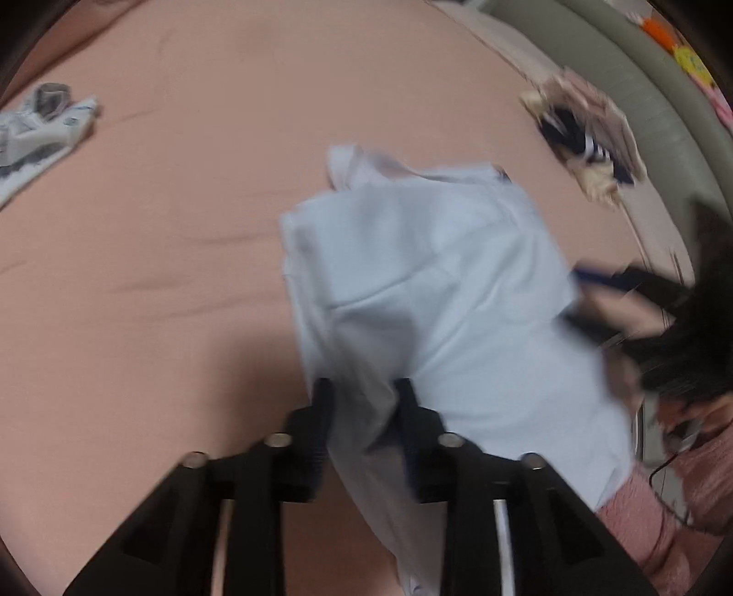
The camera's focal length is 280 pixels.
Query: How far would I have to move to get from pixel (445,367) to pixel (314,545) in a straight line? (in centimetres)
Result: 11cm
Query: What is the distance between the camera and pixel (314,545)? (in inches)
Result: 4in
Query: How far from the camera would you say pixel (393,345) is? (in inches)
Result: 5in
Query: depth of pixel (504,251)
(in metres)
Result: 0.16m
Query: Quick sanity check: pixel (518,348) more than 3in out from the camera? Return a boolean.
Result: True
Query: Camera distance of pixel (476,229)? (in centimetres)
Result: 16cm
